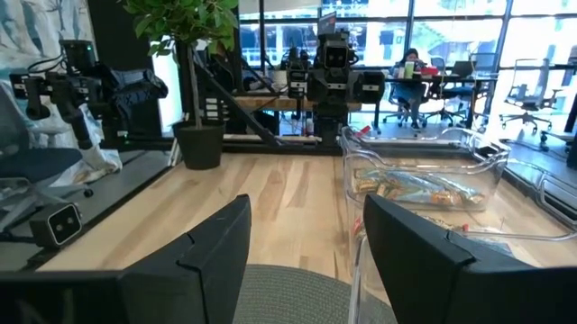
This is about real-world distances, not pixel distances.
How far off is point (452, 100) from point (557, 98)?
4.483 ft

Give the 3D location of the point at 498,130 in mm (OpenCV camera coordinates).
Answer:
(3165, -475, 4360)

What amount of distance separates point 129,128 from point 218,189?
1.563 feet

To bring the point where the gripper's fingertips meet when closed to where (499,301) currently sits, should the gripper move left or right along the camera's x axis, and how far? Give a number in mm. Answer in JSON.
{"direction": "right", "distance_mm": 25}

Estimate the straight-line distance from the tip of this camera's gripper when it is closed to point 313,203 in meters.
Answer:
0.414

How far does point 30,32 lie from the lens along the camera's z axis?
2.002 meters

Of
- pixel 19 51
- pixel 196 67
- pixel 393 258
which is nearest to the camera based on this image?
pixel 393 258

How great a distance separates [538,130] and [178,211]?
5339mm

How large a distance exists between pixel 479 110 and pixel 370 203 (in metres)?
5.211

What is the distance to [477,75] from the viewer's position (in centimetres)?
427.2

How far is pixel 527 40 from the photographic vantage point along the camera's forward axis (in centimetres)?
400.9

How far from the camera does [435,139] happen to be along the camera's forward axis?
30.44 inches

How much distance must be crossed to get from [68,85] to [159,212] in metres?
0.438

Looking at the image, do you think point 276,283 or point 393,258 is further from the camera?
point 276,283

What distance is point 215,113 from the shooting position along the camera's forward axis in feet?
2.574

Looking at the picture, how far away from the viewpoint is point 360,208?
494 mm

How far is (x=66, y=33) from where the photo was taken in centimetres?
230.1

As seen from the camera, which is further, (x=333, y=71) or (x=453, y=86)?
(x=453, y=86)

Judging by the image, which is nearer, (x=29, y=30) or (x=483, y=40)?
(x=29, y=30)

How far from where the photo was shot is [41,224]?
0.374 meters

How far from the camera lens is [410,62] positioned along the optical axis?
4363 mm

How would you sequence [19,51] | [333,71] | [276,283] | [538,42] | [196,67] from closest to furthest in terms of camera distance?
1. [276,283]
2. [333,71]
3. [196,67]
4. [19,51]
5. [538,42]

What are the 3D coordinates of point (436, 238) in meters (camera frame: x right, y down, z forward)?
(0.036, 0.019, 0.070)

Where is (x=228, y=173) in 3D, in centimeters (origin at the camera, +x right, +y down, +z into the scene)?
(-13.1, 2.6, 65.8)

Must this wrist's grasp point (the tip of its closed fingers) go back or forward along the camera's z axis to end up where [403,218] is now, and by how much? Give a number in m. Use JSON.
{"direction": "back", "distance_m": 0.026}

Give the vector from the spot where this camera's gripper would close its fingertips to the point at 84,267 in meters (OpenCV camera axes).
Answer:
(-0.260, 0.112, 0.248)

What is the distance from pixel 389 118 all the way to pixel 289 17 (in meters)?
2.138
